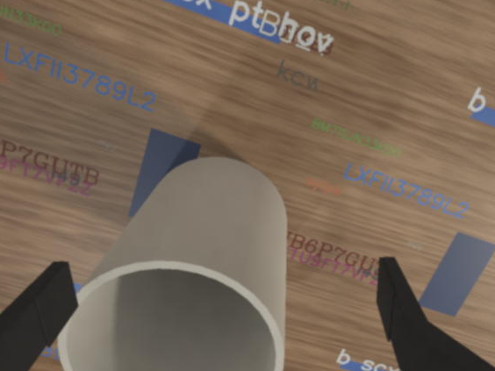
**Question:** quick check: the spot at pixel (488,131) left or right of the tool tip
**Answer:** Right!

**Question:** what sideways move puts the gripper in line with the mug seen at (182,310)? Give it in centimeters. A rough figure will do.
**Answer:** Something like 4 centimeters to the left.

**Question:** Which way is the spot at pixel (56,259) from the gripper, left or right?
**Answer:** I'd say left.

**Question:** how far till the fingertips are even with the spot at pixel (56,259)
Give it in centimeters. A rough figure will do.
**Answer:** It's 11 centimeters.

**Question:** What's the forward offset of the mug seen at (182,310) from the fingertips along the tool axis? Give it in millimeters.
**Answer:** Around 73 millimeters forward.

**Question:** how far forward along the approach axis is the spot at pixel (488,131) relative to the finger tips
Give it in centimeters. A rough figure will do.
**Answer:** 11 centimeters in the pointing direction.

